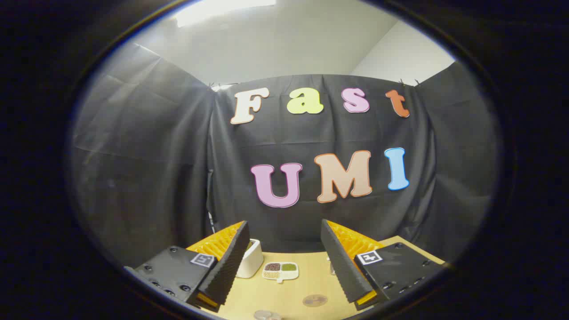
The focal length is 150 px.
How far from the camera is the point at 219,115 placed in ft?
2.783

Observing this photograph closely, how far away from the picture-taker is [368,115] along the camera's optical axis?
79.1cm

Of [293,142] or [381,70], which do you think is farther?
[381,70]

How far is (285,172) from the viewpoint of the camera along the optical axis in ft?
2.593

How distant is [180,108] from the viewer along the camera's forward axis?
60.2 centimetres

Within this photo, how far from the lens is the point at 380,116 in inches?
30.83

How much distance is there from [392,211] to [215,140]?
3.971 ft

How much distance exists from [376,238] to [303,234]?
0.464 metres

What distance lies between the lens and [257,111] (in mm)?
861

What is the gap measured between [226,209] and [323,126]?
817 mm

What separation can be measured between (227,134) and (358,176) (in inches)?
32.99

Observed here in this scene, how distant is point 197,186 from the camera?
2.316ft

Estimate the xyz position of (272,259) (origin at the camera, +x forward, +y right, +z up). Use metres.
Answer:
(0.576, -0.082, -0.532)

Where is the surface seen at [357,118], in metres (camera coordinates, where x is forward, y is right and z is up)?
(0.795, 0.428, 0.334)

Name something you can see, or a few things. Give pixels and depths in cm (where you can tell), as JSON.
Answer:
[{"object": "round disc", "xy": [267, 315]}, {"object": "white cup", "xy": [250, 264], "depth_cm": 41.6}]

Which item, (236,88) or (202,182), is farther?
(236,88)

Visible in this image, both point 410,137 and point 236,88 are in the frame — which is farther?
point 236,88

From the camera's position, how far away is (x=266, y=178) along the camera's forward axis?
804 mm
